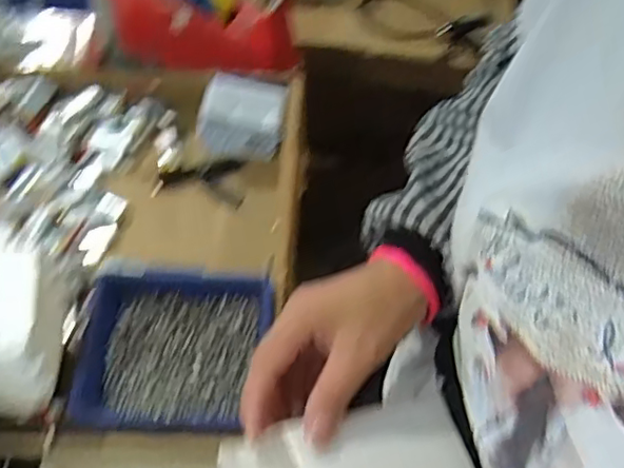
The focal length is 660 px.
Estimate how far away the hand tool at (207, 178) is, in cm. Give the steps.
Opposite edges: (156, 183), (244, 198)
Physical size parallel to the image plane ≈ 8.6 cm
Size in the image = √((244 - 156)² + (198 - 183)²) = 89 px
Depth = focal length · physical size / size in the image = 660 · 8.6 / 89 = 63.8 cm
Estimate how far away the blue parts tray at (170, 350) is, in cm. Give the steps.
Opposite edges: (87, 323), (271, 323)
Physical size parallel to the image plane ≈ 14.4 cm
Size in the image = 271 - 87 = 184 px
Depth = focal length · physical size / size in the image = 660 · 14.4 / 184 = 51.7 cm
